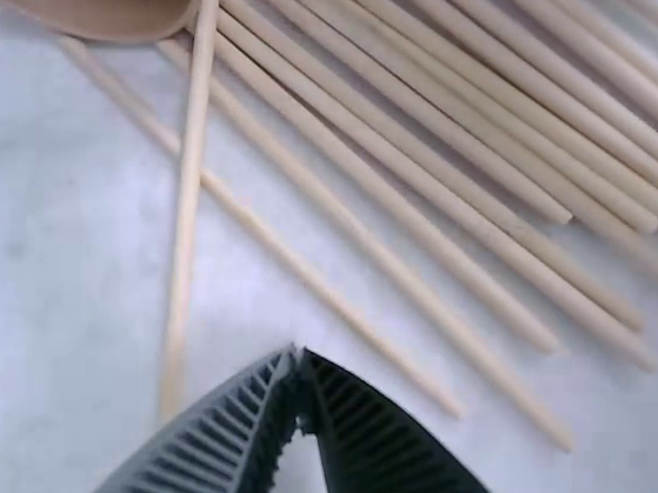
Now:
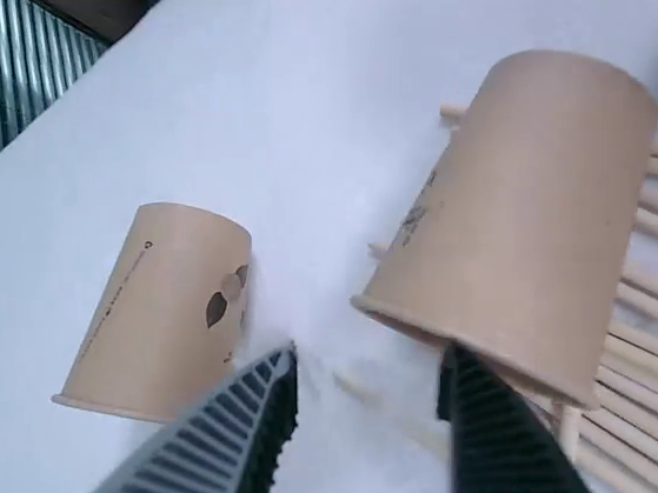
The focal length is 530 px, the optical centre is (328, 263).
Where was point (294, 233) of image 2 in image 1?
out of view
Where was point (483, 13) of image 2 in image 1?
out of view
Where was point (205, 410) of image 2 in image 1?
on the gripper
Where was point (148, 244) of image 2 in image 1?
out of view
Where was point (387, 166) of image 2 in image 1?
out of view
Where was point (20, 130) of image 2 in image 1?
out of view
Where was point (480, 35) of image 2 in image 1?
out of view
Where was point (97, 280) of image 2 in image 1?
out of view
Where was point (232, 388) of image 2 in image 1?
on the gripper
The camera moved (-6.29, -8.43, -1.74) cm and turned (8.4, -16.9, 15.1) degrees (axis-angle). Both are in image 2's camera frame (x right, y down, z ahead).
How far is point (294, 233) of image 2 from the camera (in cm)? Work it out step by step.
Match in image 1: out of view, so can't triangulate
Estimated depth ≈ 24.7 cm
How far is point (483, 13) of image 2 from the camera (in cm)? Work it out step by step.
Match in image 1: out of view, so can't triangulate
Estimated depth ≈ 22.2 cm
